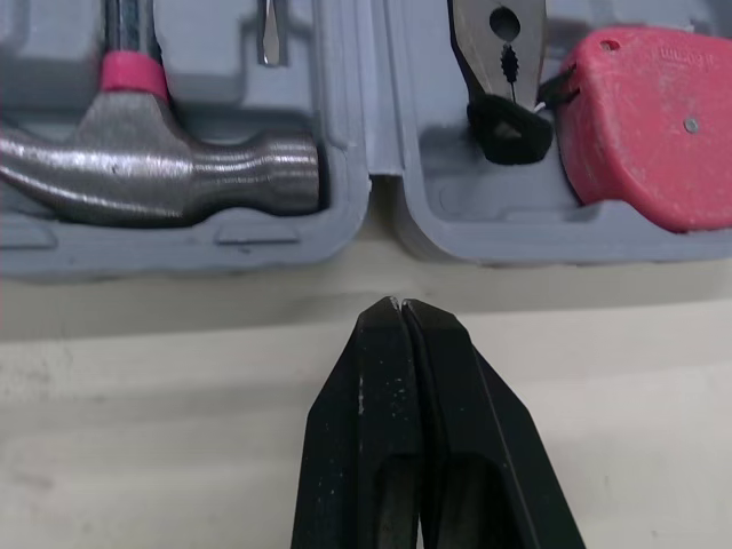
If you measured straight from the red tape measure located at [652, 127] to the point at [579, 304] with a ruler, what would you get? I need it in mm. Just the number. 52
Nearer to camera: the hammer located at [150, 172], or the point at [519, 63]? hammer located at [150, 172]
Find the real distance, not the image one, between the point at [375, 28] and the hammer located at [150, 172]. I need it in mm. Just the number. 63
what is distance of the red tape measure located at [652, 127] to the camera
I need it in mm. Just the number. 120
Which is further off, the point at [678, 496] or the point at [112, 129]? point at [678, 496]
Guess how far the point at [57, 161] is from the lens. I need it in mm. Just the number. 88
